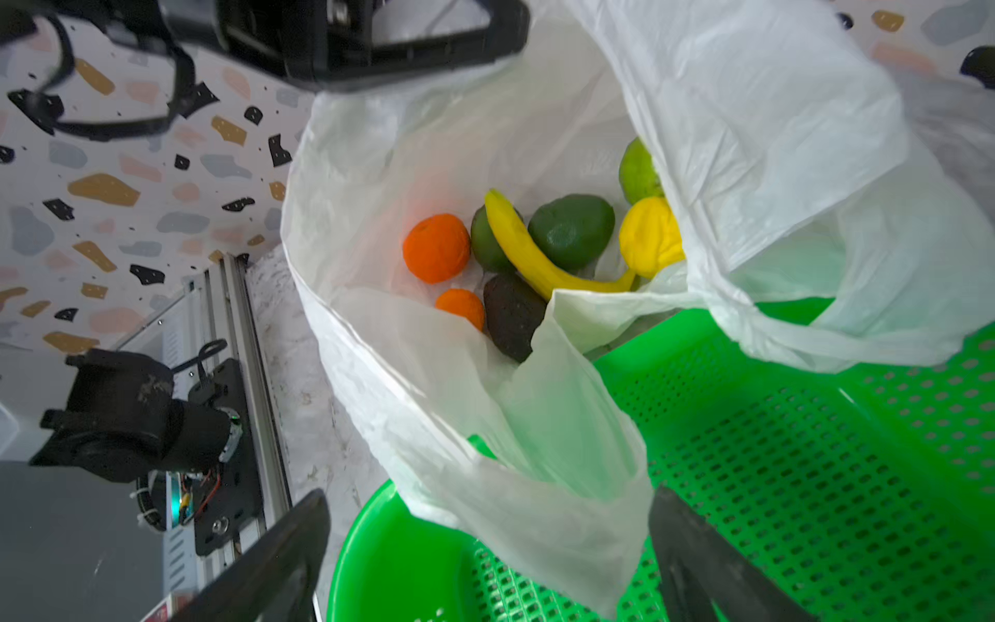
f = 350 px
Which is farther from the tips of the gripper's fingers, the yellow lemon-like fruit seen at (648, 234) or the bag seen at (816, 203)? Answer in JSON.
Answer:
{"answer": "yellow lemon-like fruit"}
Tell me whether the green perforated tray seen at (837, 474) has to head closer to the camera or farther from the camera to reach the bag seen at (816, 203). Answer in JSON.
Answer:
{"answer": "closer"}
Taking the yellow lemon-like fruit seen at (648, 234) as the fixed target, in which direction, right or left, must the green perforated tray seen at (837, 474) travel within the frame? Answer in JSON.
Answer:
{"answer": "left"}
